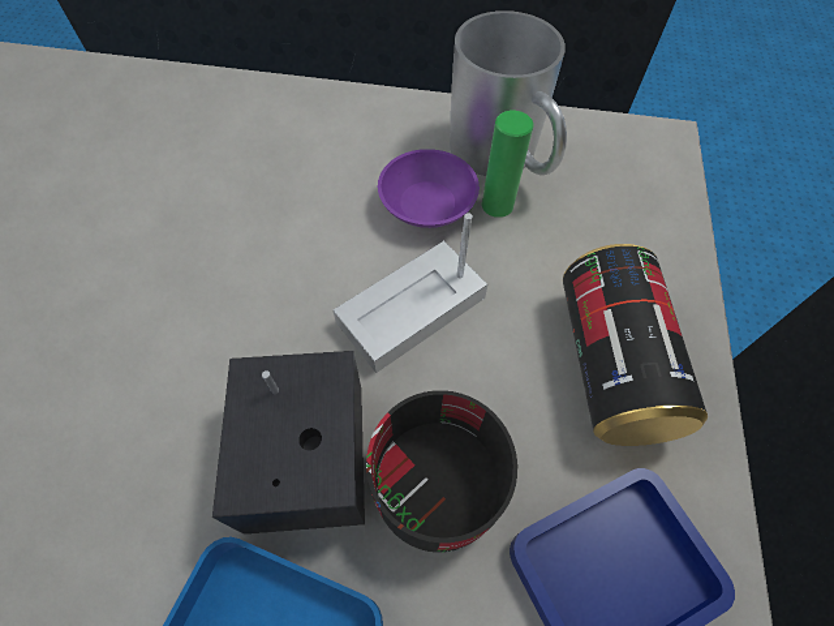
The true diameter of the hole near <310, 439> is 1.3 centimetres.
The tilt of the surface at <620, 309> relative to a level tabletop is 23 degrees.
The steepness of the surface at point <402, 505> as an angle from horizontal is 0 degrees.
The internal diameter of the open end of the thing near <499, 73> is 7.8 centimetres.
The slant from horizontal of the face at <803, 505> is 90 degrees.
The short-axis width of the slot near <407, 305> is 2.6 centimetres.
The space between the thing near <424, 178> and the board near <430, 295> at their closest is 1.3 centimetres.
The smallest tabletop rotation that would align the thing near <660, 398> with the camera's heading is 3 degrees.
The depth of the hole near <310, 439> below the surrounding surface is 1.5 centimetres.
